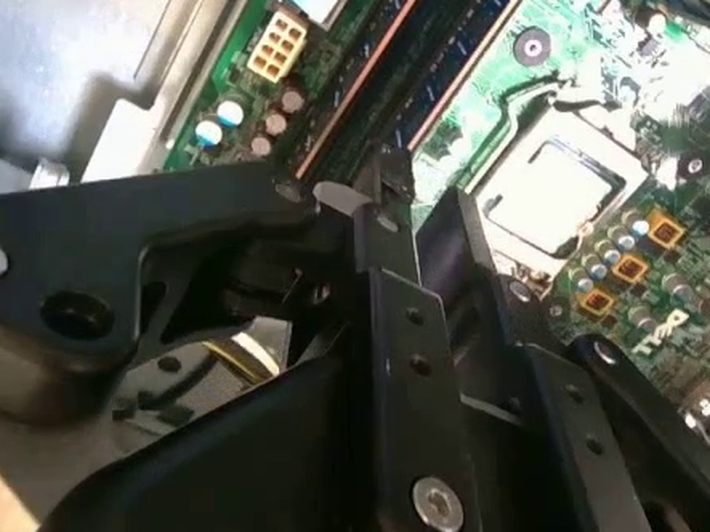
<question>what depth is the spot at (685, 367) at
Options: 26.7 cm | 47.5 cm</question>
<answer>26.7 cm</answer>
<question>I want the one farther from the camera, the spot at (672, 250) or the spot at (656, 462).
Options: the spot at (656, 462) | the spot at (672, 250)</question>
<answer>the spot at (672, 250)</answer>
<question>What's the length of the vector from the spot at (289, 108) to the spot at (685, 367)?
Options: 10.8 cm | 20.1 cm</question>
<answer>20.1 cm</answer>
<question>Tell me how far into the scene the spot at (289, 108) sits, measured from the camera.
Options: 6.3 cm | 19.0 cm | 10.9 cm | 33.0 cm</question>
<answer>19.0 cm</answer>
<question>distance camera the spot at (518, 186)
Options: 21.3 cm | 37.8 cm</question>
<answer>21.3 cm</answer>
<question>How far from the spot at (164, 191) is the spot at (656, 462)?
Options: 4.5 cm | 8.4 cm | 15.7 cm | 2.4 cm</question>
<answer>8.4 cm</answer>
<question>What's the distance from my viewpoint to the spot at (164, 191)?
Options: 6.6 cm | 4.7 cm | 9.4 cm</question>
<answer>9.4 cm</answer>
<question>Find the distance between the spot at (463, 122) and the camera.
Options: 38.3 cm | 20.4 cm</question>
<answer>20.4 cm</answer>
